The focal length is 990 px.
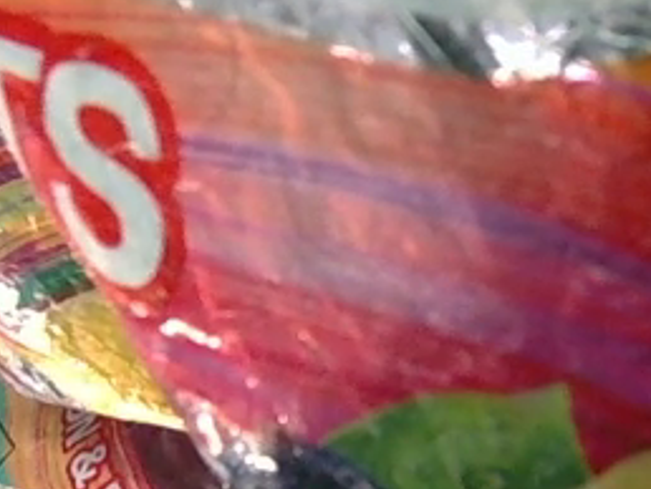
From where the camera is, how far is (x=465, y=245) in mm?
48

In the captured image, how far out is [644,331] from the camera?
4.7 cm

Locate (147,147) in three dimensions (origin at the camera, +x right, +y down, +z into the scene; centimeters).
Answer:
(-0.9, -0.5, 5.3)

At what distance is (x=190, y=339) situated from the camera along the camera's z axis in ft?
0.183

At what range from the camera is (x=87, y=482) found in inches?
4.74

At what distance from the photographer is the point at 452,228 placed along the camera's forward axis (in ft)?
0.156

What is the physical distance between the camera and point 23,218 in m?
0.091

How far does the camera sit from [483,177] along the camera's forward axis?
47mm

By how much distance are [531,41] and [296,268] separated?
0.054 feet

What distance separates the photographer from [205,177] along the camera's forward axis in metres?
0.052

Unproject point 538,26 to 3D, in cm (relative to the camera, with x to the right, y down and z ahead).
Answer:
(1.0, -1.0, 4.5)

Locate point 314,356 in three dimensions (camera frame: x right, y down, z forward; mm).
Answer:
(0, 6, 52)

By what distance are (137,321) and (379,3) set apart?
2.3cm

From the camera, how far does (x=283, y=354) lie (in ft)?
0.173

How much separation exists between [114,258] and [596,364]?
27mm

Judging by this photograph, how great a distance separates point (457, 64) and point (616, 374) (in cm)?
1.7

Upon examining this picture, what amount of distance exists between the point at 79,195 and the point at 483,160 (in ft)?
0.077

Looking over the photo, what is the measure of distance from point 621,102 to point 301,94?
15mm
